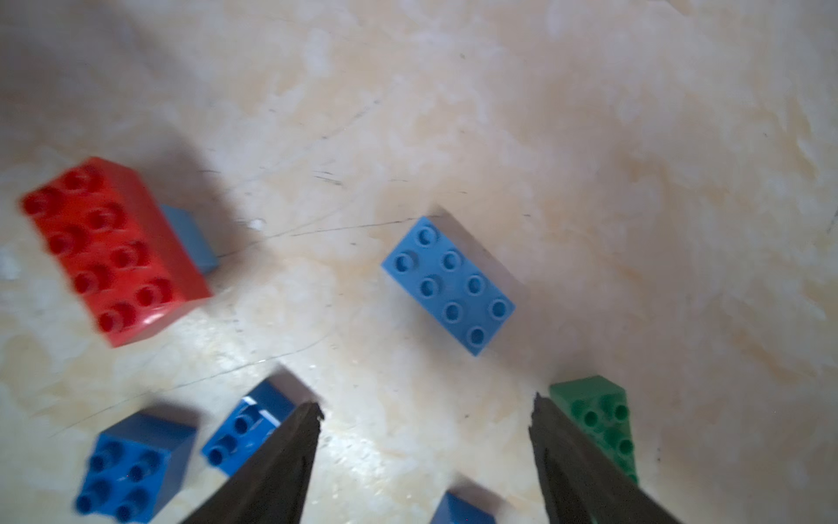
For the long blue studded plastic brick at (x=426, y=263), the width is 3 cm.
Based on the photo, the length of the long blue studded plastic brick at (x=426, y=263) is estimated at 6 cm.
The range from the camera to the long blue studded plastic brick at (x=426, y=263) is 14 cm.
